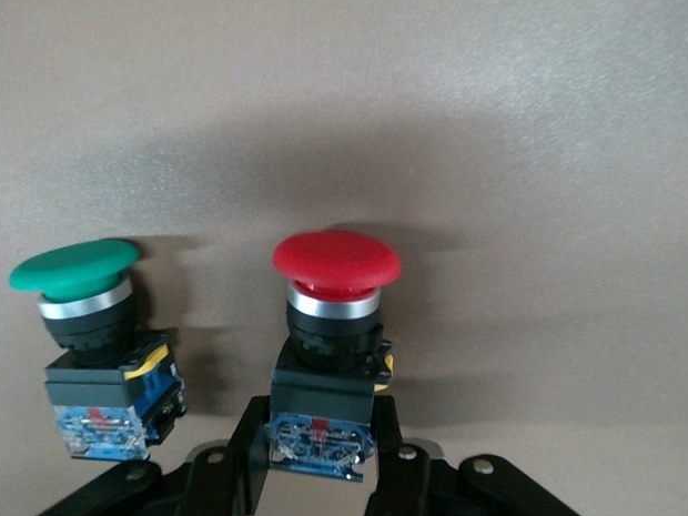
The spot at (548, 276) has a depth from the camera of 14.2 cm.
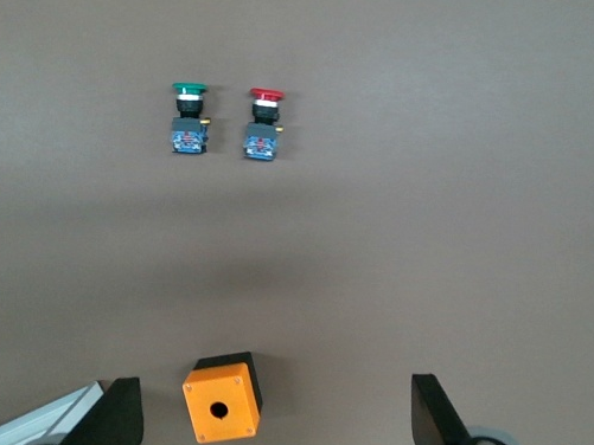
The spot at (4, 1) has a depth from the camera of 53.6 cm.
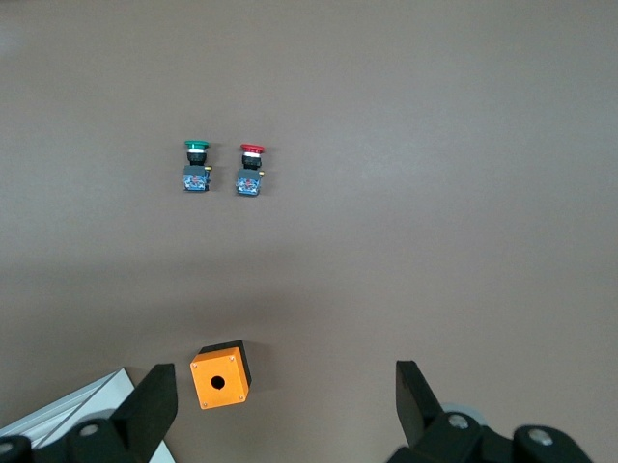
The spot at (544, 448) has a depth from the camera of 9.1 cm.
